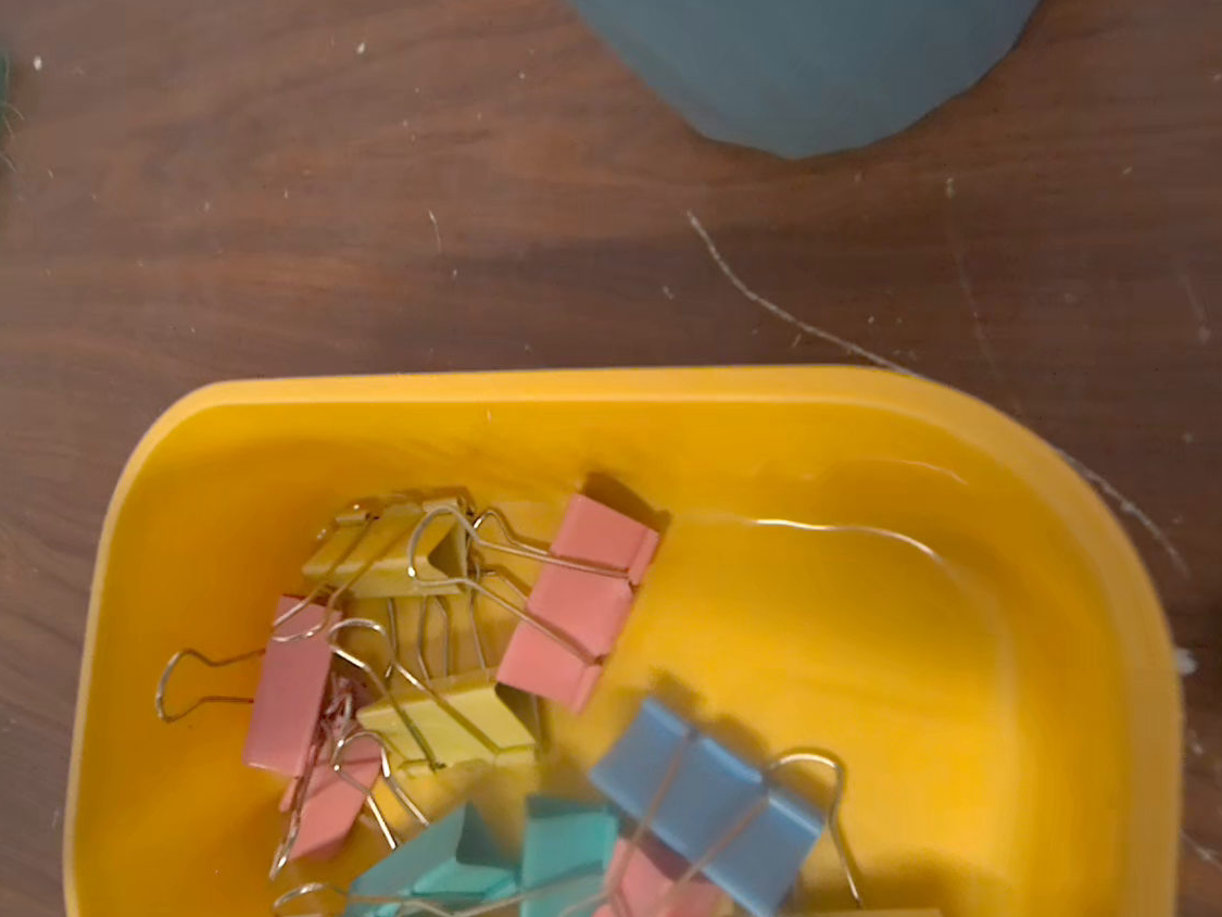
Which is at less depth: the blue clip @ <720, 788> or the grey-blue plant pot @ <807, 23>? grey-blue plant pot
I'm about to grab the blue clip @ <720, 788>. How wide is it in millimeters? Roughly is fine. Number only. 26
